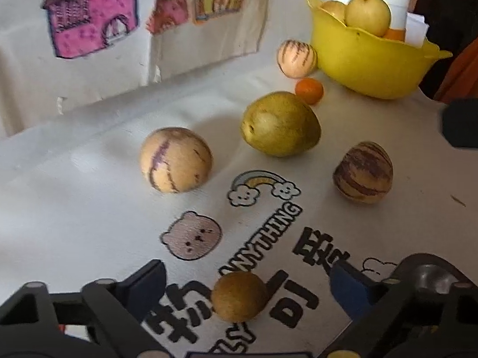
If the photo were read like a map with north at the top, which of the pale striped melon at 176,159 or the small brown round fruit at 239,297 would be further north?
Options: the pale striped melon | the small brown round fruit
the pale striped melon
Suppose a robot drags the yellow bowl at 372,68 a little to the right. Relative to the image, is that toward the centre or away from the centre?
Options: away from the centre | toward the centre
away from the centre
Sweeping your eyes across from the left edge, would the yellow bowl at 372,68 be seen before or after the midpoint?
Options: before | after
after
If a sensor reports each object's distance from the lens in meters, which reading would be higher, the pale striped melon at 176,159 or the small orange at 309,90?
Options: the pale striped melon | the small orange
the small orange
A helper must lay a rope straight from the camera to one object. Which requires the longest rope, the small brown round fruit at 239,297 or the small orange at 309,90?
Options: the small orange | the small brown round fruit
the small orange
Using clock directions with 12 straight ahead, is the dark striped melon at 364,172 nearer 3 o'clock or 9 o'clock for someone behind the camera facing the same way?
Options: 9 o'clock | 3 o'clock
3 o'clock
